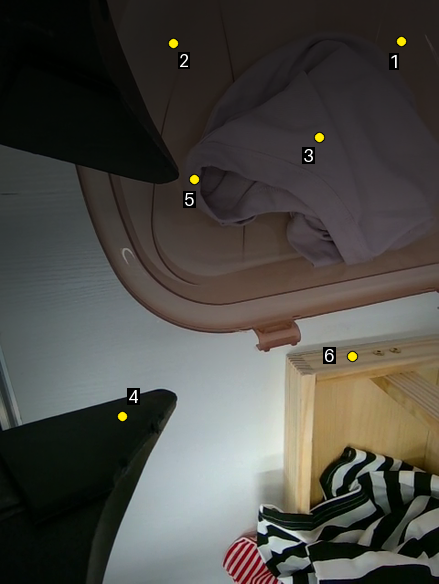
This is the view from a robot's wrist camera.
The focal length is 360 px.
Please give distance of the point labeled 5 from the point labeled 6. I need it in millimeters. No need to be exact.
278 mm
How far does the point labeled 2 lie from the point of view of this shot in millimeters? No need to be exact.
315 mm
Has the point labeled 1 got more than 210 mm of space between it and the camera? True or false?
true
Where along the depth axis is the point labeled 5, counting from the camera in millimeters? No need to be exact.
301 mm
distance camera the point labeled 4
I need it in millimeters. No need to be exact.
120 mm
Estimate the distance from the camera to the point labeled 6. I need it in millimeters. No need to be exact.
424 mm
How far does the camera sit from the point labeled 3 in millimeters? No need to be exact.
301 mm
